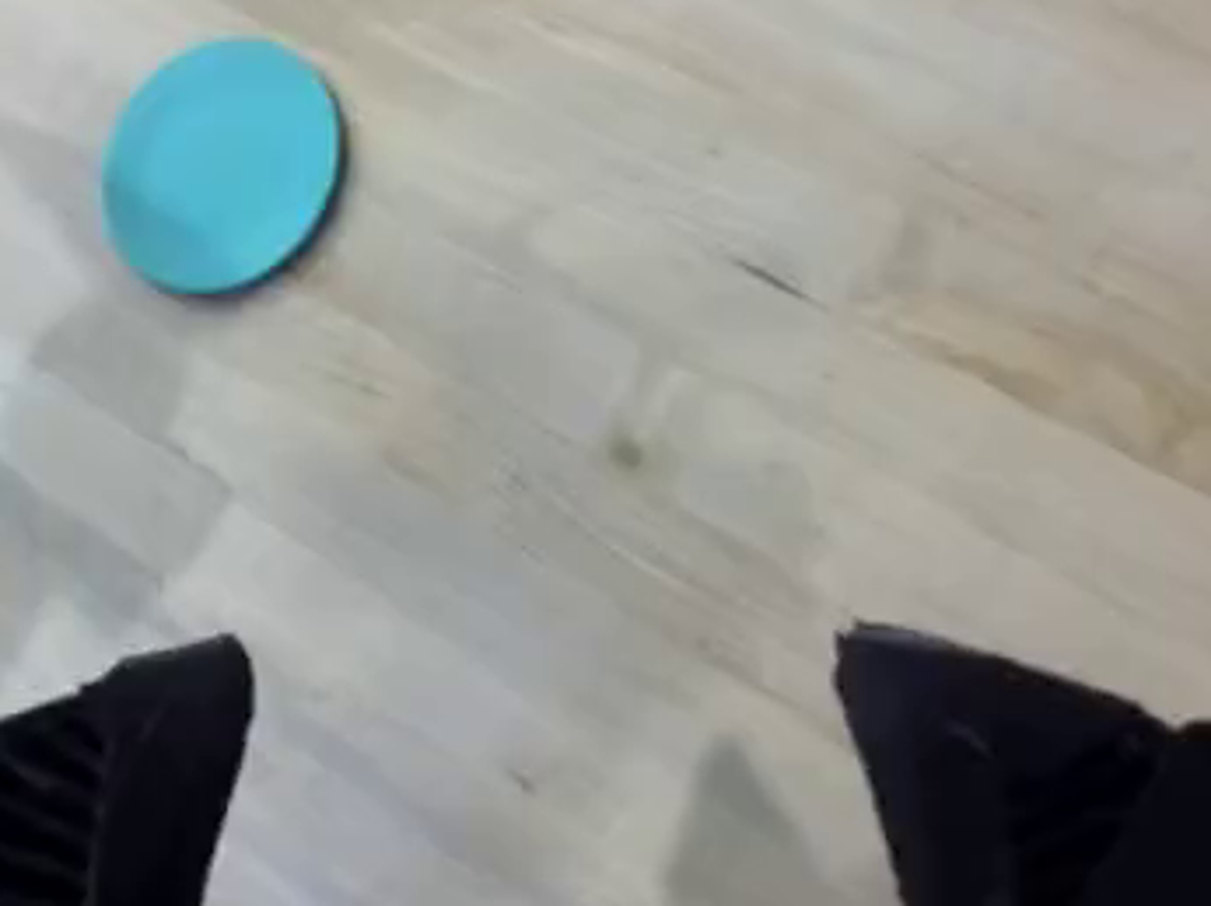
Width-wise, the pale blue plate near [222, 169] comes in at 12 centimetres.
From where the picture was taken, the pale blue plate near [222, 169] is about 55 centimetres away.
